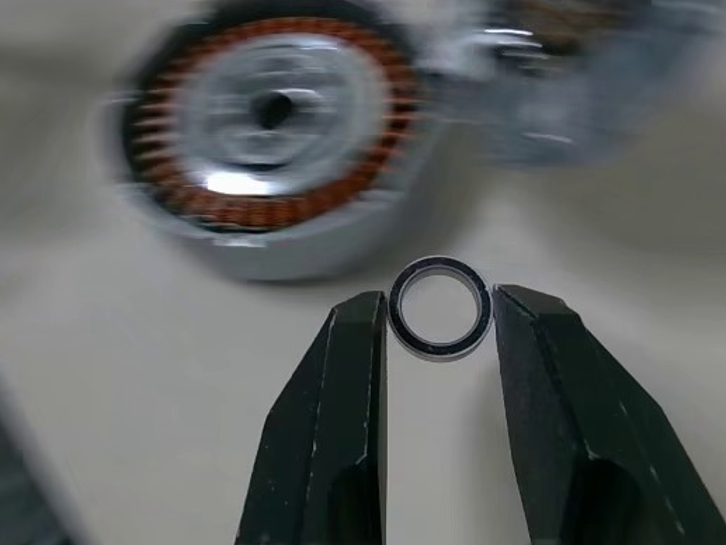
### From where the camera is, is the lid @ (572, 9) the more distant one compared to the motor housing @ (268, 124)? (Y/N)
N

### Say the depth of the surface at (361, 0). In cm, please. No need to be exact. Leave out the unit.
17

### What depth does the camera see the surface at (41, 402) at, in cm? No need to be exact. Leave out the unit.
15

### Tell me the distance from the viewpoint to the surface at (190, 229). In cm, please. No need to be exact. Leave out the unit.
14

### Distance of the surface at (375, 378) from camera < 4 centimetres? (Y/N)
N

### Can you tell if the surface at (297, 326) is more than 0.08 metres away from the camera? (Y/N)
Y

